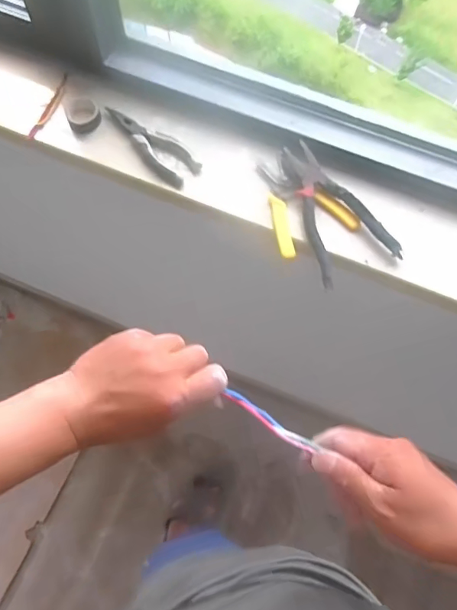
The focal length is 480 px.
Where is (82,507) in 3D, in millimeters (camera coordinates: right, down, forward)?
(-402, 558, 1319)

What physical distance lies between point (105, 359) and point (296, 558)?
0.977ft

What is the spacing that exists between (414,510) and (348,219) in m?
0.379

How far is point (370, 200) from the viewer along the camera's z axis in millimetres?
650

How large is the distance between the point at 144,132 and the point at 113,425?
0.422 metres

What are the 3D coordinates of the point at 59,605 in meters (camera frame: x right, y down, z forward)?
(-0.439, 0.781, 1.248)

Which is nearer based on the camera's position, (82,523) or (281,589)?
(281,589)

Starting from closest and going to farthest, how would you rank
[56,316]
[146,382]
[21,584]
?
1. [146,382]
2. [21,584]
3. [56,316]

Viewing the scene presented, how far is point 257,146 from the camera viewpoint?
671 mm

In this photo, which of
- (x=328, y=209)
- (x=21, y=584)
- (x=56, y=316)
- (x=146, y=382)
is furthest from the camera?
(x=56, y=316)

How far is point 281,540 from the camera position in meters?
1.244

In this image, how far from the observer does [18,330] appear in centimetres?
151.5

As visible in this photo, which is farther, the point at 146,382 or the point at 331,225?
the point at 331,225

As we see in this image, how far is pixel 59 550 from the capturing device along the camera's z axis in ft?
4.209

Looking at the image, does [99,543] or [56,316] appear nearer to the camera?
[99,543]

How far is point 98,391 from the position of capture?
1.201 feet

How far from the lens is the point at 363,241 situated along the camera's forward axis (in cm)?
61.7

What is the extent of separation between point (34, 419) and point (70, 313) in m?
1.273

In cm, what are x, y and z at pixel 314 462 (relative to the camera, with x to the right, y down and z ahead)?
(6.8, 12.4, 37.7)

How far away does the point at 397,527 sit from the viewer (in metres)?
0.335

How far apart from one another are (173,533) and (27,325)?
2.545ft

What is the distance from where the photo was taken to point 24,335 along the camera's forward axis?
151.7 cm

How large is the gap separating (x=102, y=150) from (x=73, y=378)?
0.380 m
